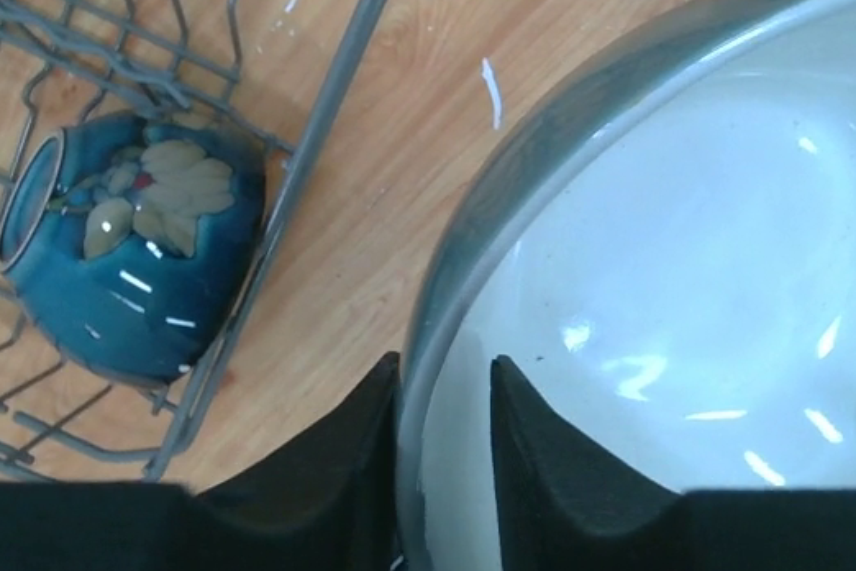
For my lab report, what is the width of the blue floral bowl at column 130, row 235 (centimeters)? Tell me briefly. Something like 9.9 centimeters.
Please compute the straight-line distance between the white bowl at column 801, row 209 and the blue floral bowl at column 130, row 235. [centimeters] Tell me briefly. Best guess: 21.5 centimeters.
Tell me: the blue floral bowl at column 130, row 235 or the white bowl at column 801, row 209, which is nearer the camera? Answer in a sentence. The white bowl is nearer the lens.
